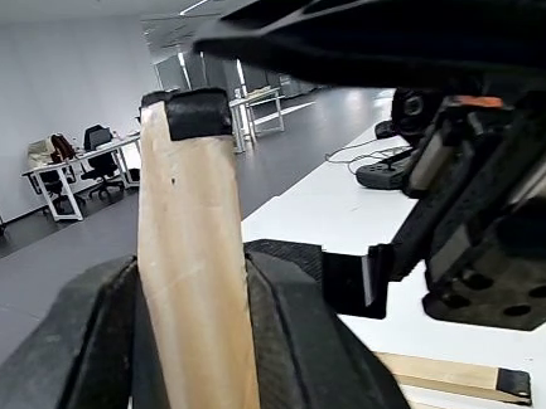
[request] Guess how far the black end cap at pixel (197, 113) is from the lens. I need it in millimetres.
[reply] That's 101 millimetres.
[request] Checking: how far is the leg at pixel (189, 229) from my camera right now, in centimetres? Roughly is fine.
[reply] The camera is 10 centimetres from the leg at pixel (189, 229).
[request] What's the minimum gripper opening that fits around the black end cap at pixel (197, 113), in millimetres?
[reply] Something like 17 millimetres.
